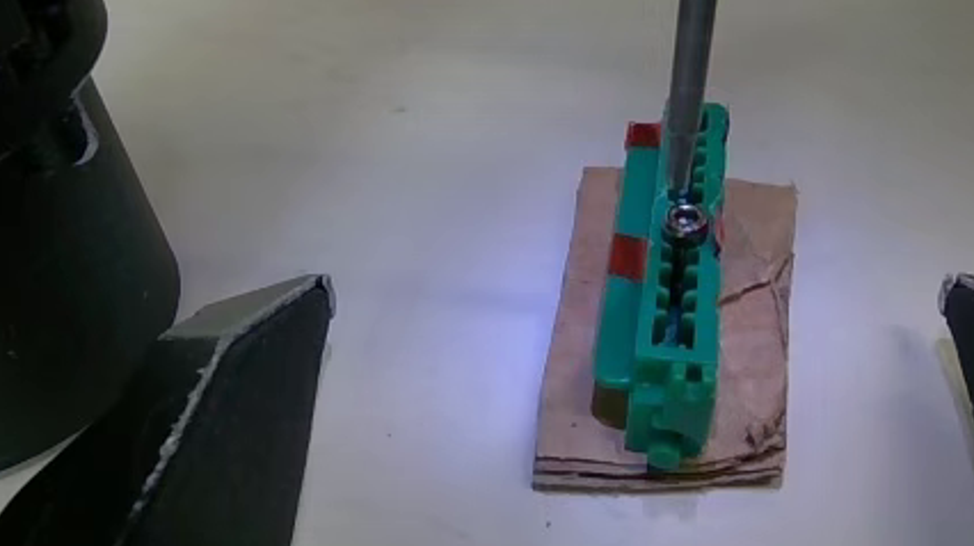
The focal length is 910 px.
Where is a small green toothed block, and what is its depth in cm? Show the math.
Pixel: (657, 309)
Opposite edges: (651, 467), (665, 163)
Apparent span = √((665 − 651)² + (467 − 163)²) = 304 px
Real span ≈ 3.4 cm
Distance from the camera = focal length × real span / apparent span = 910 × 3.4 / 304 = 10.2 cm
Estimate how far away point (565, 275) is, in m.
0.111
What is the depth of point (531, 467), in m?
0.097
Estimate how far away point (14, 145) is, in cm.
7.8
